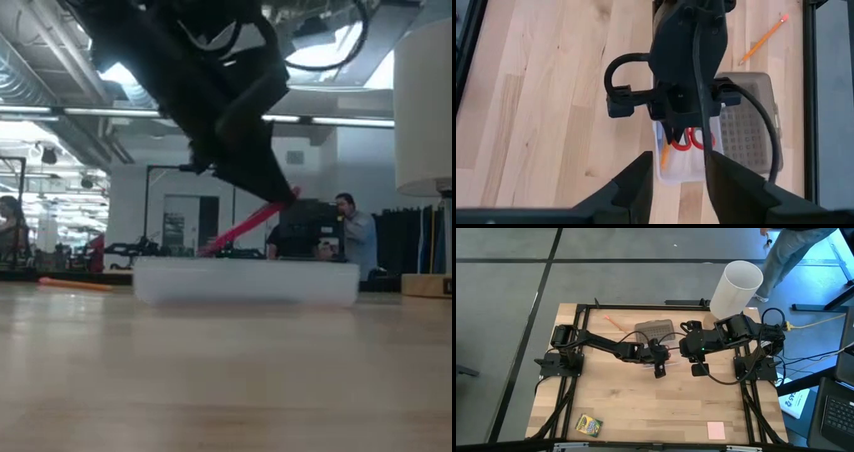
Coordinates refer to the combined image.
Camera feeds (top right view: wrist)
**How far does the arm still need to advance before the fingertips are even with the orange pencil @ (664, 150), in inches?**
12.1 inches or so.

